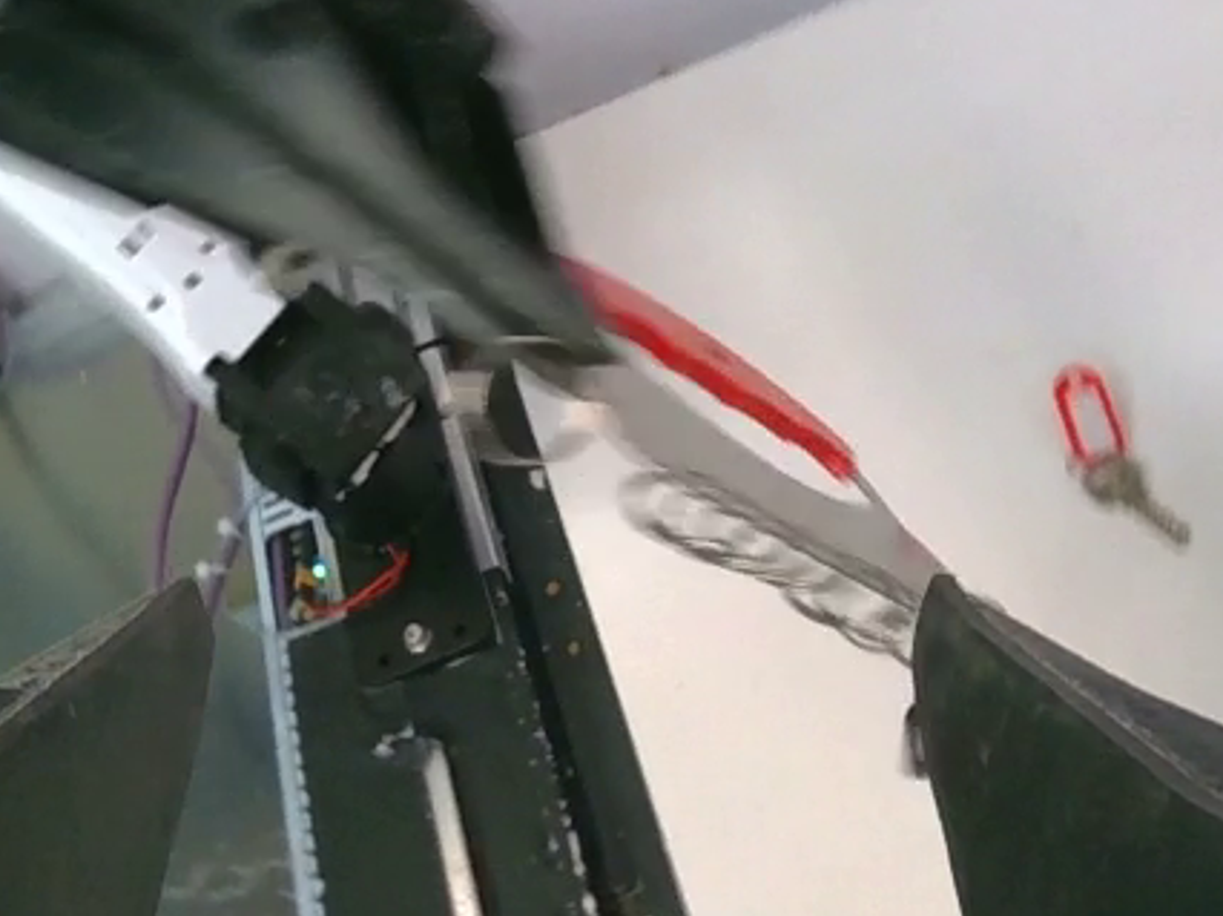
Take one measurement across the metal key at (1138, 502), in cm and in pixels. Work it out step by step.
Actual size: about 5.1 cm
Opposite edges: (1097, 461), (1182, 546)
Size in pixels = sqrt((1182 - 1097)^2 + (546 - 461)^2) = 120 px
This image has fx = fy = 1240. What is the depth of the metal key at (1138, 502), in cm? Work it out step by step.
Distance from the camera = focal length * actual size / size in pixels = 1240 * 5.1 / 120 = 52.7 cm
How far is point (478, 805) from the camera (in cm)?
55.0
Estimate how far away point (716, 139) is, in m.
0.744
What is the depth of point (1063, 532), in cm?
54.2
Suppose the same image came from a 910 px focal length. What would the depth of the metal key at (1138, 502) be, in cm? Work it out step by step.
Distance from the camera = focal length * actual size / size in pixels = 910 * 5.1 / 120 = 38.7 cm
